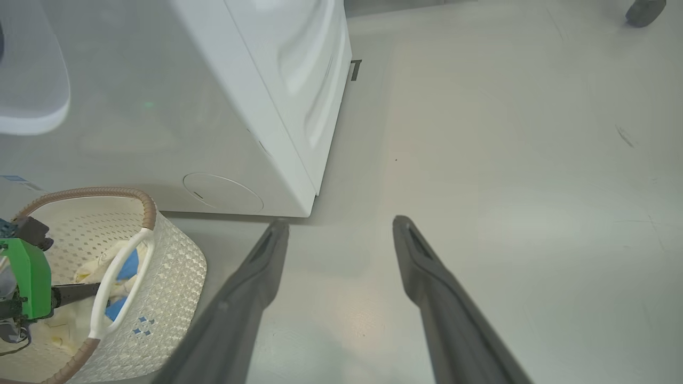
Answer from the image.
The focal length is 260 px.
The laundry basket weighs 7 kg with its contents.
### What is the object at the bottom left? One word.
Basket

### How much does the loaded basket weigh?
7 kg

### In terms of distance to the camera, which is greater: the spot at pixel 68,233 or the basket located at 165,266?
The spot at pixel 68,233

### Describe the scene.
A white appliance that looks like a washing machine stands on a smooth, pale grey floor. Beside it is a woven-look basket with cloth items inside, and a green and black device reaches into it from the left. Two dark gripper fingers extend up from the bottom of the view.

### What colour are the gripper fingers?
Dark grey

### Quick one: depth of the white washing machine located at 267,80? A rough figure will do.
Approximately 26 centimeters

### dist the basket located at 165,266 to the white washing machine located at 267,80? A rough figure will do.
Approximately 25 centimeters

